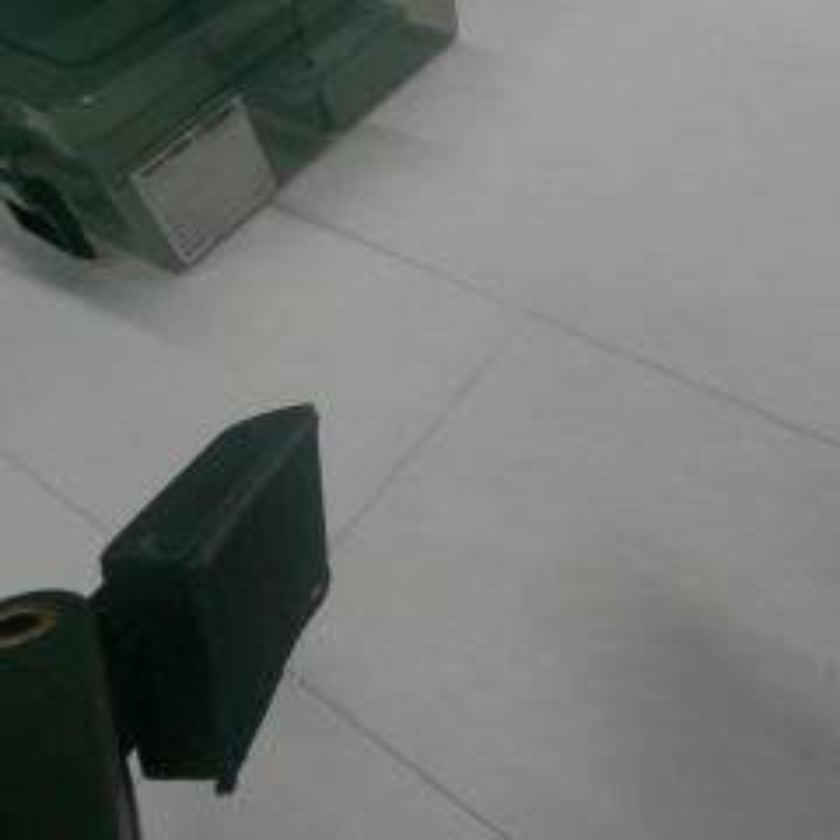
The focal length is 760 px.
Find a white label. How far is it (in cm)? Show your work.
Location: (204, 183)
Edge pixels: (159, 220), (256, 145)
Size in pixels = √((256 - 159)² + (220 - 145)²) = 123 px
True size ≈ 3.2 cm
Distance = focal length · true size / size in pixels = 760 · 3.2 / 123 = 19.8 cm
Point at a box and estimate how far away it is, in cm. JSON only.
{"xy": [134, 113], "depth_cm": 17.0}
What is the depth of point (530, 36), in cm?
24.7
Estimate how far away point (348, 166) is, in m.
0.218
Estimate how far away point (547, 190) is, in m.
0.203
